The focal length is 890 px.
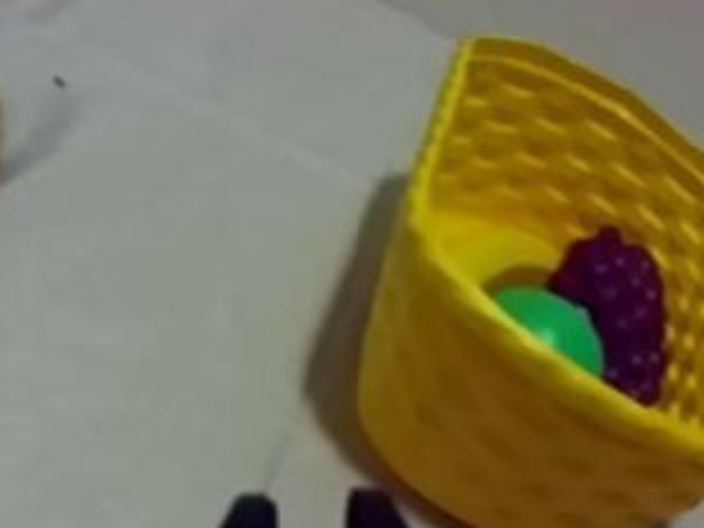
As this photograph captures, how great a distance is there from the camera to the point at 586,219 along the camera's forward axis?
45.8 cm

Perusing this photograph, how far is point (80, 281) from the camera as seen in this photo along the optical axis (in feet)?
1.123

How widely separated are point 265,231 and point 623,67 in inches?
13.17

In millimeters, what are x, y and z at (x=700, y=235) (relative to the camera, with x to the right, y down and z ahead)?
(177, -16, 428)

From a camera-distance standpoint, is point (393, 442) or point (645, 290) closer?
point (393, 442)

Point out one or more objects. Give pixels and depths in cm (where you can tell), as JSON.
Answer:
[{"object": "basket", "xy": [513, 440], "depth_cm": 28.2}, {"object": "pear", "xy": [545, 328]}]

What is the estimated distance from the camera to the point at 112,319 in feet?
1.099

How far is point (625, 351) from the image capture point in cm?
37.6

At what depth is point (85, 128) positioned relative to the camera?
1.329ft

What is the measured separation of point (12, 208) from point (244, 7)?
9.57 inches

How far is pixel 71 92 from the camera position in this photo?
16.52 inches

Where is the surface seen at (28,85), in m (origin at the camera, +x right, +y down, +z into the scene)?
(-0.159, -0.090, 0.412)

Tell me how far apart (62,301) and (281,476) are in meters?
0.108

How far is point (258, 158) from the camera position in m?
0.441

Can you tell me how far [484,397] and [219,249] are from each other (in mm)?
154

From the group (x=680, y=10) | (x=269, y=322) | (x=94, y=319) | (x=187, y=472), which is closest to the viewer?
(x=187, y=472)

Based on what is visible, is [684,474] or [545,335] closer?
[684,474]

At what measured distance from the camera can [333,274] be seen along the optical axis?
403 mm
